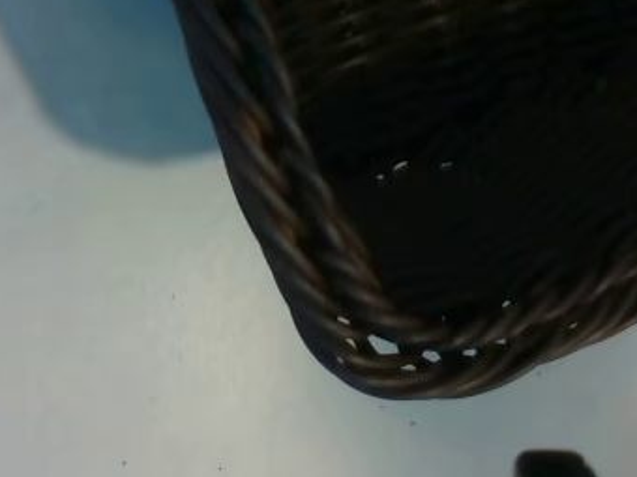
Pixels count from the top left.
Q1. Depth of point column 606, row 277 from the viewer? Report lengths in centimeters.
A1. 20.1

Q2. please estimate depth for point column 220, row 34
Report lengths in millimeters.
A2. 159

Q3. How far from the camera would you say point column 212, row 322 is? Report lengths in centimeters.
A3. 27.9

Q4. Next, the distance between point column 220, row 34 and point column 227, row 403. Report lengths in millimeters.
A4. 153

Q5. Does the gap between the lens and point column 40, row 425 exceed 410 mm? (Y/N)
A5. N

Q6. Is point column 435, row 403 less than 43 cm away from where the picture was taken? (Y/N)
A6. Y

